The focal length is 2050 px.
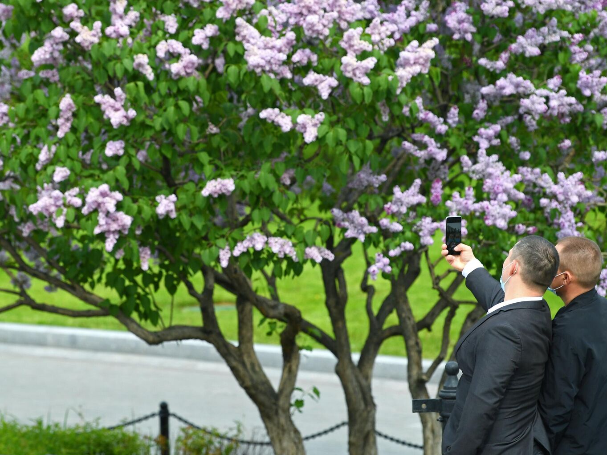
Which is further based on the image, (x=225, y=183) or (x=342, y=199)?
(x=342, y=199)

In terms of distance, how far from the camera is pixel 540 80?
453 inches

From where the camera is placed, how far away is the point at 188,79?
10143 mm

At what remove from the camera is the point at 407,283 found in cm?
1337

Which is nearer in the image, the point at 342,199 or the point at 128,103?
the point at 128,103

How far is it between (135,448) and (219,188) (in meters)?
5.48

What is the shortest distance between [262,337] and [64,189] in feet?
56.6

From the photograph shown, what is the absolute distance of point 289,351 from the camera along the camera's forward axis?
1409cm

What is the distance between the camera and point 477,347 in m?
7.07

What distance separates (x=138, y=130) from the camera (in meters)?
10.4

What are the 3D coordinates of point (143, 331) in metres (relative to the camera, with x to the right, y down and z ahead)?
(-1.03, 0.67, 13.11)

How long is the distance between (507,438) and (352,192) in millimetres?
5276

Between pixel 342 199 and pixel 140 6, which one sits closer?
pixel 140 6

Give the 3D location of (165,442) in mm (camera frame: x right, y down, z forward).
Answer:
(-1041, 1629, 15477)

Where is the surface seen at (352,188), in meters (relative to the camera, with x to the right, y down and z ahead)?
(0.29, -0.23, 12.12)

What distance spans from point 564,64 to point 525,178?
0.65 meters

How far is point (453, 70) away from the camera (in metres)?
11.8

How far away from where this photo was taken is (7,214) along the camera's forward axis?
11548mm

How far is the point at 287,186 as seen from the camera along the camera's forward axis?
1166 cm

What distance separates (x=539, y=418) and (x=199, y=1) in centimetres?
381

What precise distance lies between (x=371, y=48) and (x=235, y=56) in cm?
69
